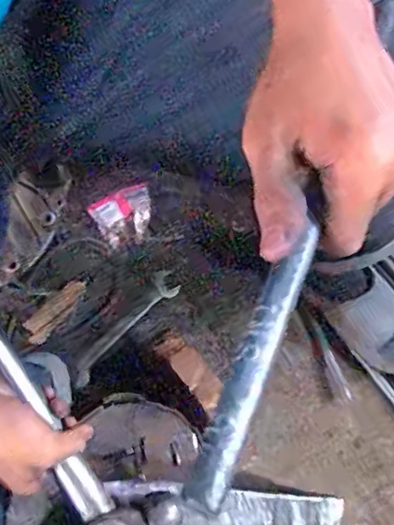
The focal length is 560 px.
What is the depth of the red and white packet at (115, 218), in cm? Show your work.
Edge pixels: (87, 213), (149, 194)
Actual span ≈ 11.2 cm
Apparent span = √((149 - 87)² + (213 - 194)²) = 65 px
Distance = focal length × actual span / apparent span = 560 × 11.2 / 65 = 96.5 cm
